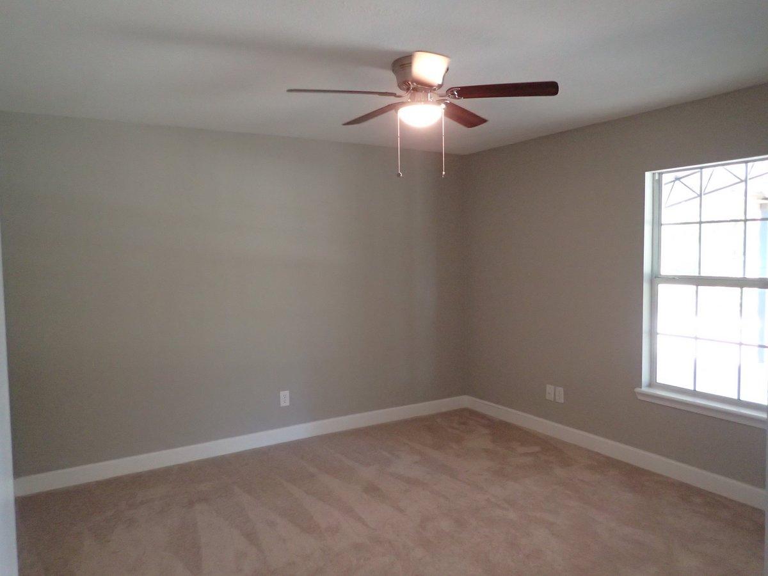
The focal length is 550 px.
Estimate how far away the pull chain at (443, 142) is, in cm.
275.0
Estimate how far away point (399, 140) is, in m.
2.74
